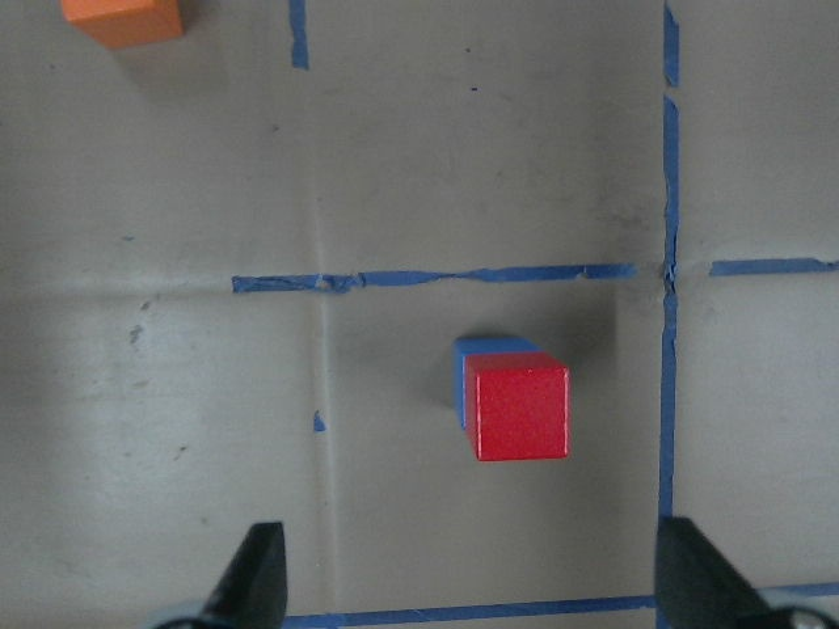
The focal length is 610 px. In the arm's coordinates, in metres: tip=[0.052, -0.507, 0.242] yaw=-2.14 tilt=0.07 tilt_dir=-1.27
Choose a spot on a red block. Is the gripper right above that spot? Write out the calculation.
Red block: pixel (517, 392)
Where the gripper would land: (424, 380)
Offset right in the picture ≈ 0.043 m
Offset up in the picture ≈ 0.009 m
Picture right, in the arm's axes = (cos(yaw), sin(yaw)) = (cos(-2.14), sin(-2.14)) = (-0.539, -0.842)
Picture up, in the arm's axes = (-sin(yaw), cos(yaw)) = (0.842, -0.539)
Move = offset right * picture right + offset up * picture up = 0.043 * (-0.539, -0.842) + 0.009 * (0.842, -0.539) = (-0.016, -0.041) m
New position = tip + move = (0.052, -0.507) + (-0.016, -0.041) = (0.036, -0.548) m
Length of the move = sqrt((-0.016)^2 + (-0.041)^2) = 0.044 m
Lined up (within 0.02 m)? 0.044 >= 0.02, so no
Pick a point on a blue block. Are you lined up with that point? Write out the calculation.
Blue block: pixel (507, 343)
Where the gripper would land: (424, 380)
Offset right in the picture ≈ 0.053 m
Offset up in the picture ≈ 0.025 m
Picture right, in the arm's axes = (cos(yaw), sin(yaw)) = (cos(-2.14), sin(-2.14)) = (-0.539, -0.842)
Picture up, in the arm's axes = (-sin(yaw), cos(yaw)) = (0.842, -0.539)
Move = offset right * picture right + offset up * picture up = 0.053 * (-0.539, -0.842) + 0.025 * (0.842, -0.539) = (-0.008, -0.058) m
New position = tip + move = (0.052, -0.507) + (-0.008, -0.058) = (0.044, -0.565) m
Length of the move = sqrt((-0.008)^2 + (-0.058)^2) = 0.059 m
Lined up (within 0.02 m)? 0.059 >= 0.02, so no
